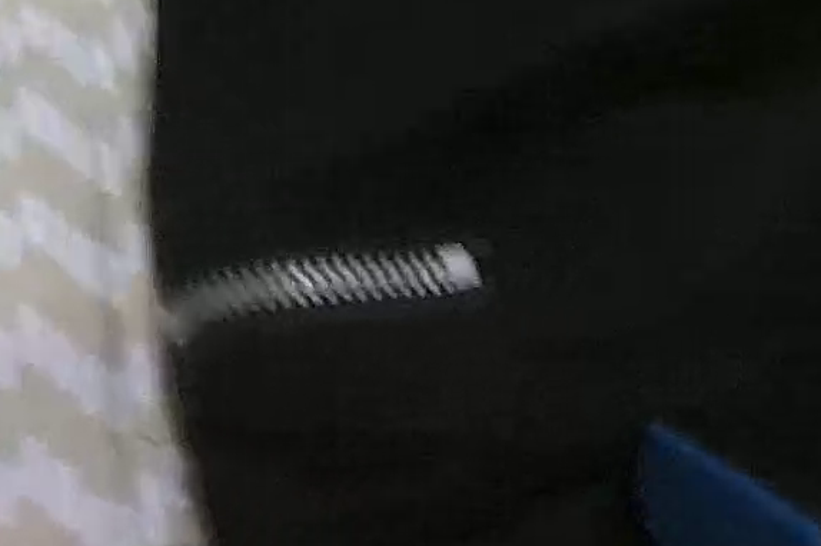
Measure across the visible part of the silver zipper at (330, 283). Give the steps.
Physical span ≈ 5.6 cm
Endpoints: (162, 312), (477, 259)
Span in the image = √((477 - 162)² + (312 - 259)²) = 319 px
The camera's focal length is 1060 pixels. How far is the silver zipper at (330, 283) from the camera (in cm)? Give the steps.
Distance from the camera = focal length × physical span / span in the image = 1060 × 5.6 / 319 = 18.6 cm
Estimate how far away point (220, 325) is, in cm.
17.9
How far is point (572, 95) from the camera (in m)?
0.184
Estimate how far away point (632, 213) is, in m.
0.176
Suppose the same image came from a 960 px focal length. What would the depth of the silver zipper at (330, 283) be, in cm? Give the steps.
Distance from the camera = focal length × physical span / span in the image = 960 × 5.6 / 319 = 16.9 cm
